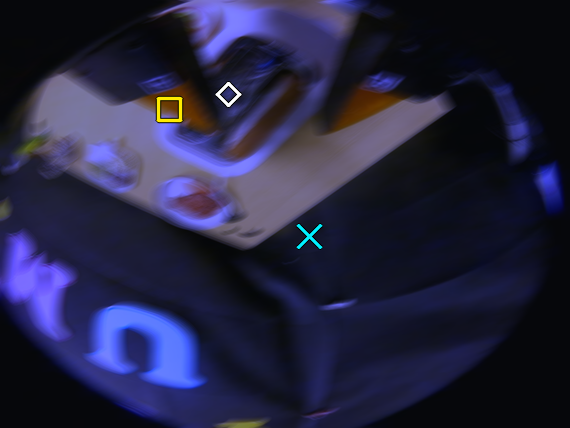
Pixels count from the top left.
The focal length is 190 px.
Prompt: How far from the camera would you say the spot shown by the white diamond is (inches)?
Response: 4.9 inches, roughly.

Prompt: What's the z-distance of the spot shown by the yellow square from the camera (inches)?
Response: 3.4 inches or so.

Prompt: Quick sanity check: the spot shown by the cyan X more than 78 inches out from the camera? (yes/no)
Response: no

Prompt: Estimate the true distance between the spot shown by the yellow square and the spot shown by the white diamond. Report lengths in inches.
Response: 2.4 inches

